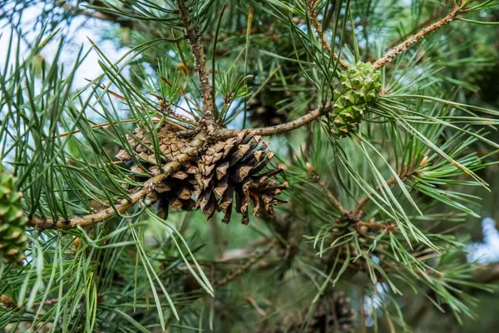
**how long is the green pine cone at <353, 97>
Use cm. Format: JSON**
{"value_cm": 4.3}

**What's the z-distance of the green pine cone at <353, 97> from the camera? Use cm. Format: JSON**
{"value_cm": 41.0}

